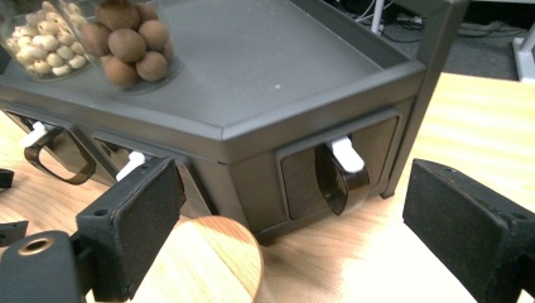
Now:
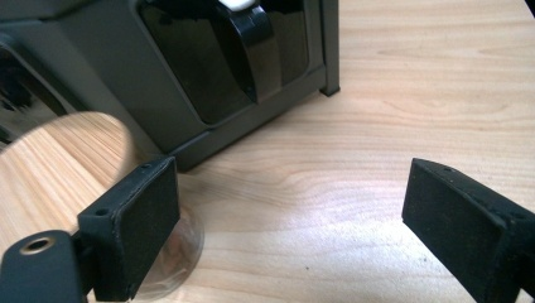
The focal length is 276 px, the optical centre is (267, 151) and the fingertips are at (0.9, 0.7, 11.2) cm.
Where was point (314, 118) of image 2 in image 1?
[370, 216]
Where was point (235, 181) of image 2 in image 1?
[299, 261]
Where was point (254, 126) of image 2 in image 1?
[322, 217]
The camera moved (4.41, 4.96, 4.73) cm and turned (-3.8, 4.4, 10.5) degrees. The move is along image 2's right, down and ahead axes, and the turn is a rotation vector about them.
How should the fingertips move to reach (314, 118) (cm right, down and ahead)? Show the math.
Same point in image 1: (370, 216)
Lens distortion: small
With the camera's turn undone = (370, 216) rotated by (3.8, -4.4, -10.5) degrees = (354, 178)
Shift in y = 178 - 118 = 60 px
Pixels from centre = 178 - 151 = 27 px
Depth = (focal length * move down - pixels from centre * move ahead) / shift = (276 * 4.96 - 27 * 4.73) / 60 = (1368.96 - 127.71) / 60 = 1241.25 / 60 = 20.7 cm
Right of the camera = (x - centre x) * depth / focal length = (314 - 267) * 20.7 / 276 = 3.5 cm
Down from the camera = (y - centre y) * depth / focal length = (118 - 151) * 20.7 / 276 = -2.5 cm
From the fingertips = (right, down, depth) - fingertips = (3.5, -2.5, 20.7) - (0.9, 0.7, 11.2) = (2.6, -3.2, 9.5) cm
Between the fingers? no
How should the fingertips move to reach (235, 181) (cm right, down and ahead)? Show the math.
Same point in image 1: (299, 261)
Lens distortion: small
With the camera's turn undone = (299, 261) rotated by (3.8, -4.4, -10.5) degrees = (295, 234)
Shift in x = 295 - 235 = 60 px
Pixels from centre = 295 - 267 = 28 px
Depth = (focal length * move right - pixels from centre * move ahead) / shift = (276 * 4.41 - 28 * 4.73) / 60 = (1217.16 - 132.44) / 60 = 1084.72 / 60 = 18.1 cm
Right of the camera = (x - centre x) * depth / focal length = (235 - 267) * 18.1 / 276 = -2.1 cm
Down from the camera = (y - centre y) * depth / focal length = (181 - 151) * 18.1 / 276 = 2.0 cm
From the fingertips = (right, down, depth) - fingertips = (-2.1, 2.0, 18.1) - (0.9, 0.7, 11.2) = (-3.0, 1.3, 6.9) cm
Between the fingers? no
